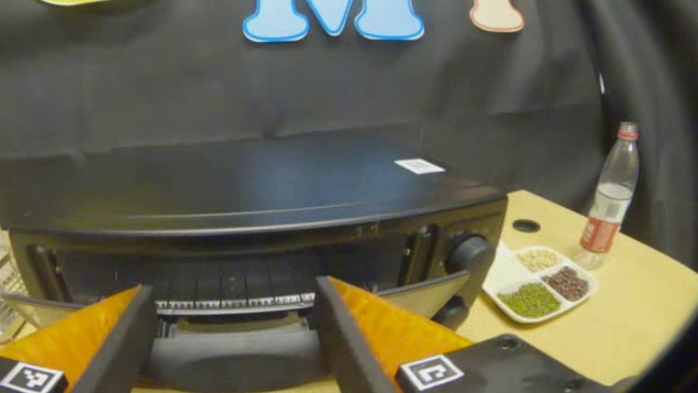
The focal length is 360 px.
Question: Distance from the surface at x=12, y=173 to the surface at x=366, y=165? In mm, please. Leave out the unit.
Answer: 603

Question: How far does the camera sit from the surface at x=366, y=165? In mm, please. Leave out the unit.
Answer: 330

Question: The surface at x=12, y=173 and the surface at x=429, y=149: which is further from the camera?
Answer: surface at x=429, y=149

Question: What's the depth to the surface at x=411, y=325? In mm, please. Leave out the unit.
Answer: 121

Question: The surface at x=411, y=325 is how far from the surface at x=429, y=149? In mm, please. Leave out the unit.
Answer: 611

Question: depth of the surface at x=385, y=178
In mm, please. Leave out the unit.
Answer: 288

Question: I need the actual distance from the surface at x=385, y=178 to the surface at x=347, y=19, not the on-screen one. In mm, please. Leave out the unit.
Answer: 447

